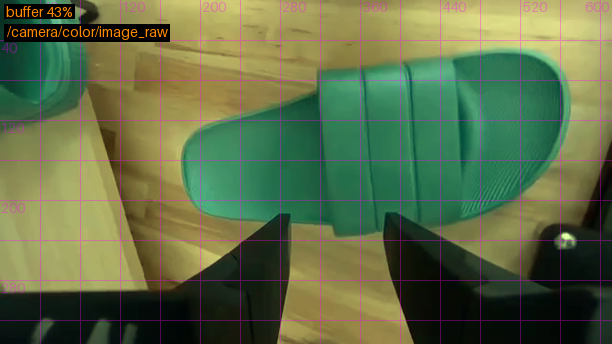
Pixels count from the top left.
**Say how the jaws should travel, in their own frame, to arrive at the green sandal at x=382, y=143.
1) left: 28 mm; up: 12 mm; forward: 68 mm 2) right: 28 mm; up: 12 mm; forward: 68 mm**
2

